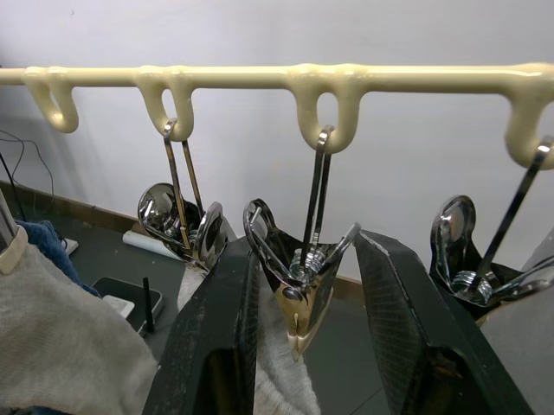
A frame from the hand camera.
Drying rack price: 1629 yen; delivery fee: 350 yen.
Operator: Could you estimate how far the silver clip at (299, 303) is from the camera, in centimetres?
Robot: about 10.5 centimeters
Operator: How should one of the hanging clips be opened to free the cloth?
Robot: Squeeze its two handles together
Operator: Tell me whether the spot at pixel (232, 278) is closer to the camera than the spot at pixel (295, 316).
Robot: yes
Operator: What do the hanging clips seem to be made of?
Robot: Shiny metal
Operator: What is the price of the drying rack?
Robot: The drying rack costs 1629 yen.
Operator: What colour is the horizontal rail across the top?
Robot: Cream or pale yellow
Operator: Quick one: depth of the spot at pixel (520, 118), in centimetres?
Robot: about 8.8 centimeters
